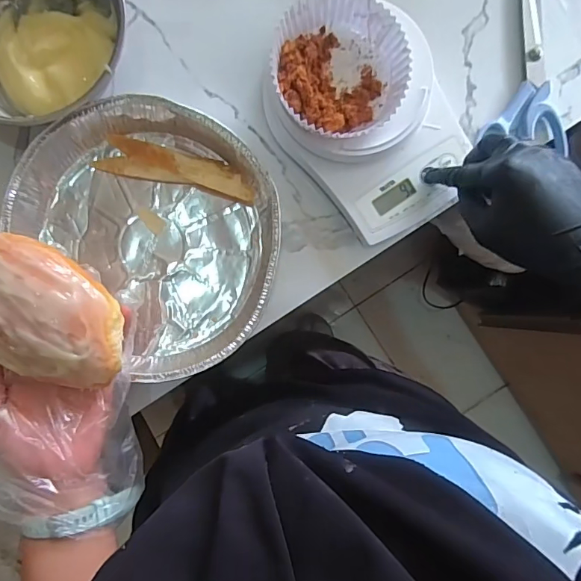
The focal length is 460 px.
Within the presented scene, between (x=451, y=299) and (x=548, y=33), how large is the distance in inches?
32.97

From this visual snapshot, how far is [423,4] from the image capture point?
0.431 metres

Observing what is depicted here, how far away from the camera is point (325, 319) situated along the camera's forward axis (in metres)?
1.242

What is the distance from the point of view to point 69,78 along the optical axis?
376mm

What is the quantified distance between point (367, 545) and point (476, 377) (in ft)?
4.122

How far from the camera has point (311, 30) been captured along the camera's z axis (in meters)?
0.377

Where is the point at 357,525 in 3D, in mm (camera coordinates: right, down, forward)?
(23, 82, 157)

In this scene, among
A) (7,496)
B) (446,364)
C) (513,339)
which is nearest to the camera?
(7,496)

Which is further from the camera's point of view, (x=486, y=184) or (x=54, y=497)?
(x=486, y=184)

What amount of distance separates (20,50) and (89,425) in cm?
31.2

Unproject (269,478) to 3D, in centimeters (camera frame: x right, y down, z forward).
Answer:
(-0.9, 7.5, 17.9)

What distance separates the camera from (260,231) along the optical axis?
404 mm

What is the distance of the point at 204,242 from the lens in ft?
1.336

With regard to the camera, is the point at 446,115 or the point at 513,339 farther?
the point at 513,339

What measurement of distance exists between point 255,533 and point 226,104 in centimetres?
35.6

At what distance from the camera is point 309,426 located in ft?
1.024

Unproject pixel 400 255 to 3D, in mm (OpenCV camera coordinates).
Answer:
(292, -90, 1272)

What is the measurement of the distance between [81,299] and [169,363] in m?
0.111

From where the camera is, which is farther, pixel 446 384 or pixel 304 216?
pixel 446 384

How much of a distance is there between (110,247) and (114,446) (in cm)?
17.4

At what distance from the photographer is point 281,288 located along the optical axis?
412mm

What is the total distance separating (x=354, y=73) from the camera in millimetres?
381

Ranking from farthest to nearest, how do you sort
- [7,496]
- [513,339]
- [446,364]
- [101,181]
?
1. [446,364]
2. [513,339]
3. [101,181]
4. [7,496]
